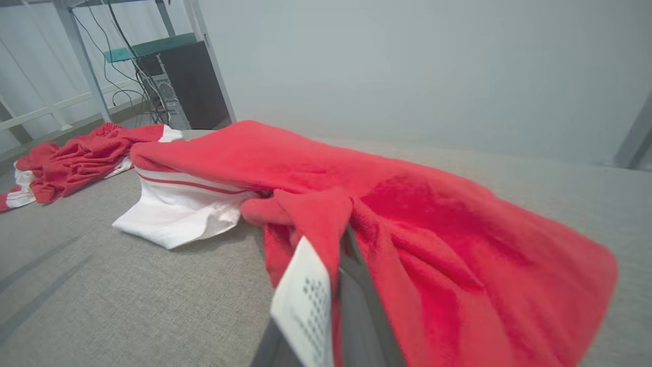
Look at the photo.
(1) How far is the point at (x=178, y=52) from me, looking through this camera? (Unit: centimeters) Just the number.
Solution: 122.2
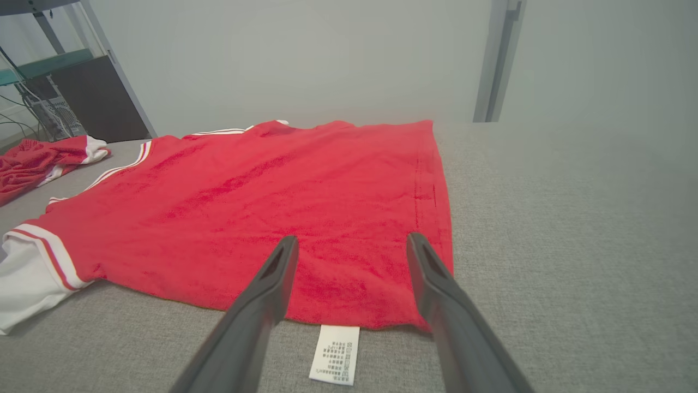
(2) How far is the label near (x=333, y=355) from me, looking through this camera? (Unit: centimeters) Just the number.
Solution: 15.0
